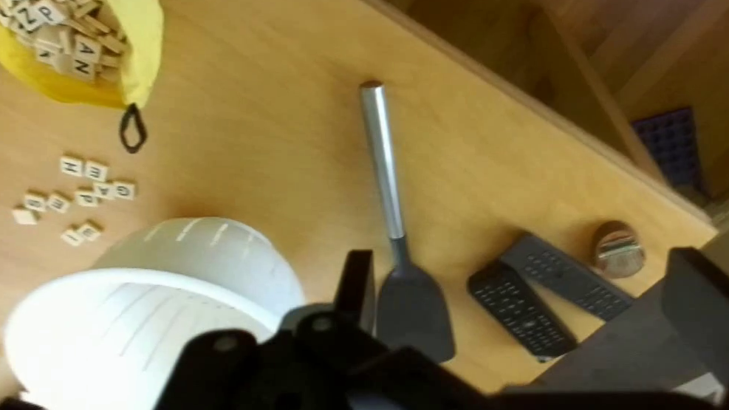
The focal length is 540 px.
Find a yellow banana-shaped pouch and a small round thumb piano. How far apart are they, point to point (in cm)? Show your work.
Yellow banana-shaped pouch: pixel (148, 27), depth ≈ 41.9 cm
Small round thumb piano: pixel (618, 250), depth ≈ 57.4 cm
Offset in the image plane ≈ 46.0 cm
Depth offset = 57.4 - 41.9 = 15.5 cm
Total distance = sqrt(offset in the image plane^2 + depth offset^2) = sqrt(46.0^2 + 15.5^2) = 48.5 cm
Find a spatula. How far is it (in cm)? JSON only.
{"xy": [386, 160], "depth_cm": 50.6}
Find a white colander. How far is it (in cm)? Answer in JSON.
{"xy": [144, 353], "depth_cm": 57.8}
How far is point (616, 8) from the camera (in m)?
1.213
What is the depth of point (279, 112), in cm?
50.1
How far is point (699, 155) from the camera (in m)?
1.413
